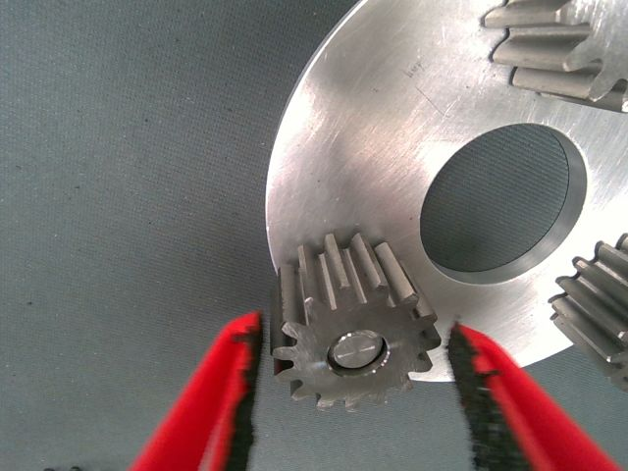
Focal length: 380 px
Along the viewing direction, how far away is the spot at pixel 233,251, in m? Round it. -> 0.12 meters
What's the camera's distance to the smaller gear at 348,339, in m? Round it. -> 0.09 meters
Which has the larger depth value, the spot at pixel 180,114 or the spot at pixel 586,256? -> the spot at pixel 586,256
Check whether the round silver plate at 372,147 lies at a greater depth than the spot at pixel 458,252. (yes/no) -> no
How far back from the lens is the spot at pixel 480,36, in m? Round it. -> 0.09 meters
